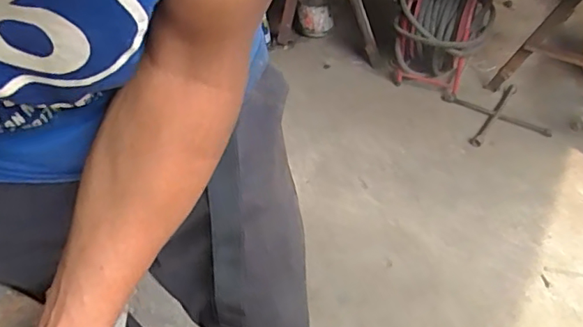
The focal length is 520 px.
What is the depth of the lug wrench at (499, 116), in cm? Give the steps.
Edges: (441, 95), (551, 135)
True span across the view ≈ 39.4 cm
Span in pixels = √((551 − 441)² + (135 − 95)²) = 117 px
Depth = focal length × true span ÷ span in pixels = 520 × 39.4 ÷ 117 = 175.1 cm
